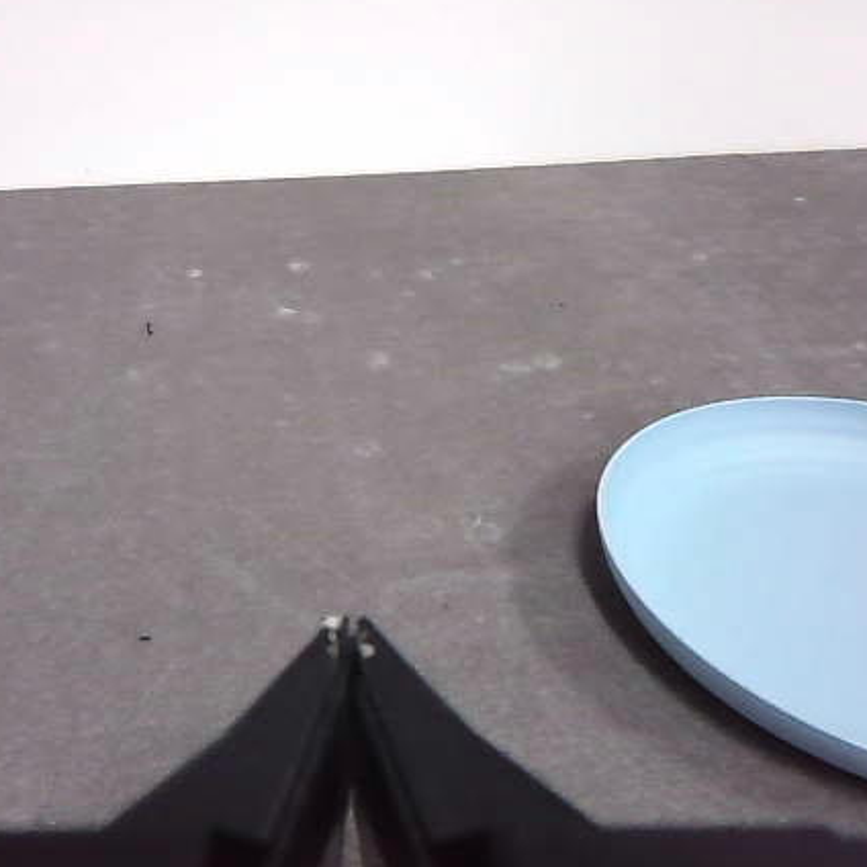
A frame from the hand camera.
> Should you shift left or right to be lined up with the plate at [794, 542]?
right
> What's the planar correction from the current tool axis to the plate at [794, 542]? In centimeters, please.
16.1 right, 7.3 down
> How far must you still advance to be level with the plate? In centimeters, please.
19.2
